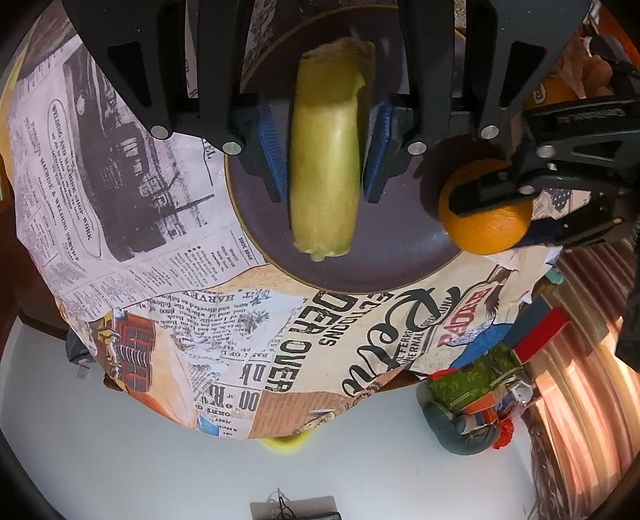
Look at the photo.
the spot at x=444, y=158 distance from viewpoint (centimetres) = 14
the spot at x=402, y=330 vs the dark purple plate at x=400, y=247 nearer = dark purple plate at x=400, y=247
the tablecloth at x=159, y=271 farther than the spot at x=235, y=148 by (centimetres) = 8
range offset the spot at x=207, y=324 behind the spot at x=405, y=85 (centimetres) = 11
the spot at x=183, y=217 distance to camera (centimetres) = 13
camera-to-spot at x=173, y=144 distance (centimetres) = 11
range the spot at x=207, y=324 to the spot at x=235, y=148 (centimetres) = 20
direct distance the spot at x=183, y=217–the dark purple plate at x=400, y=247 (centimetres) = 15
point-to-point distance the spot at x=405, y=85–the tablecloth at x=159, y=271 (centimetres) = 21
